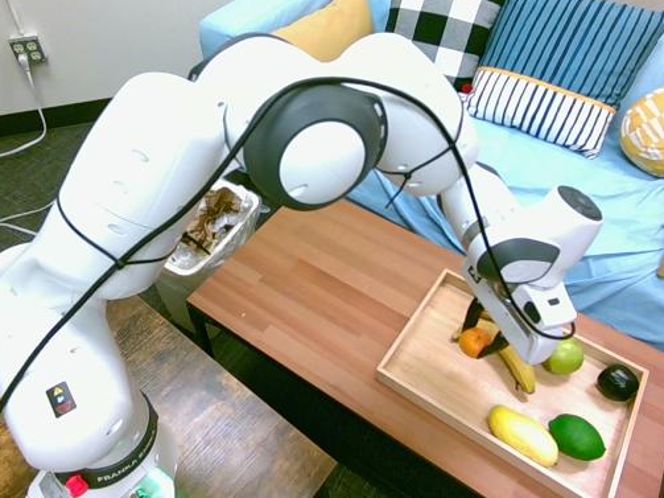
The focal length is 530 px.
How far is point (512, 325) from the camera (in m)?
0.840
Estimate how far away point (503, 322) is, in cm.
85.8
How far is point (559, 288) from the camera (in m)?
0.795
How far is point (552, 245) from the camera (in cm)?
70.3
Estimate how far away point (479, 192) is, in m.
0.750
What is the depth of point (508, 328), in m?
0.848
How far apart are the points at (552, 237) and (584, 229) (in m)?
0.042
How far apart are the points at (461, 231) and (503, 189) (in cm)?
8.7
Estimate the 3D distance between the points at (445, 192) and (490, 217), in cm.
20.3
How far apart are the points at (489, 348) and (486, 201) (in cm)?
30.4
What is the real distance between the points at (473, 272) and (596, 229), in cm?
23.8
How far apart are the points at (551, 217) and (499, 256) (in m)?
0.088
